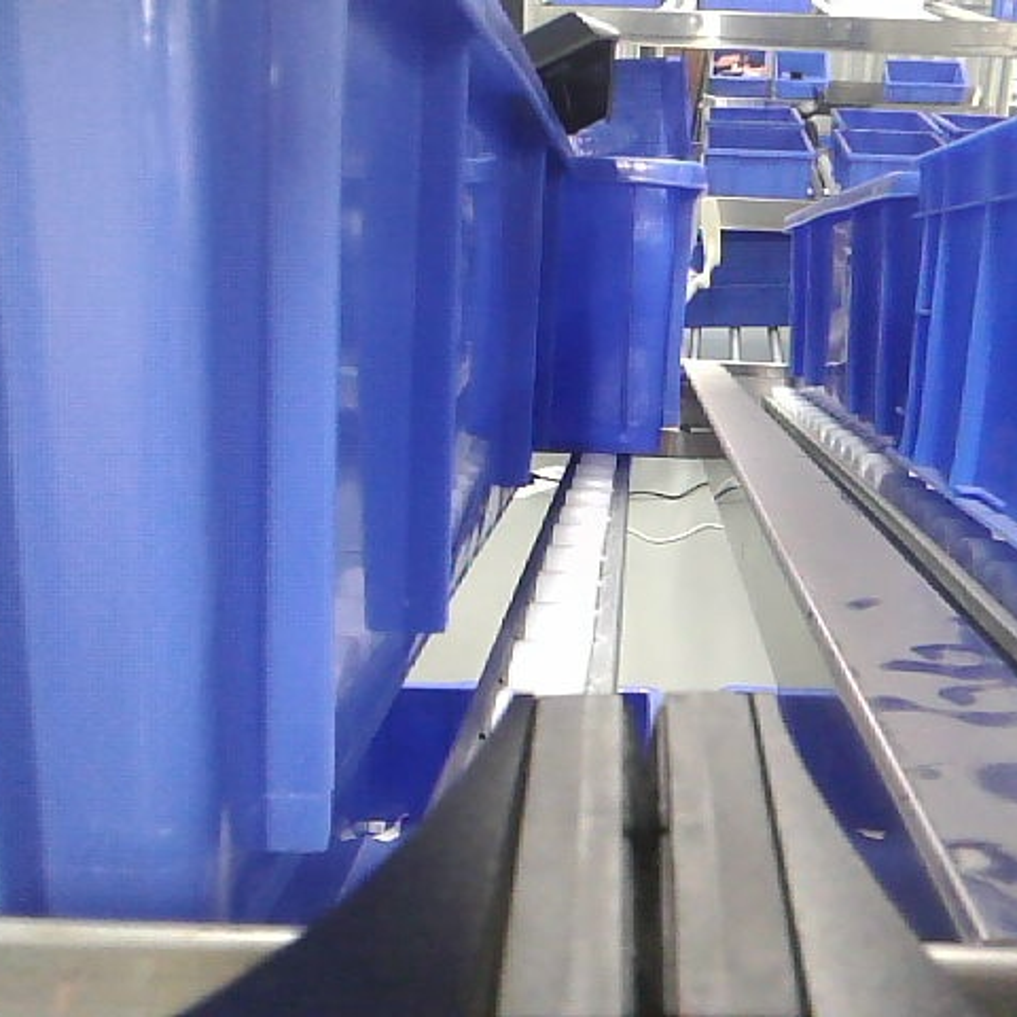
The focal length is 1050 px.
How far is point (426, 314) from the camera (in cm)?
26.0
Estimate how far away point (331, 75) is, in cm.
17.2
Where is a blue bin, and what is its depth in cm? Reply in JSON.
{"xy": [619, 238], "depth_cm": 63.9}
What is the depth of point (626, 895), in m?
0.079
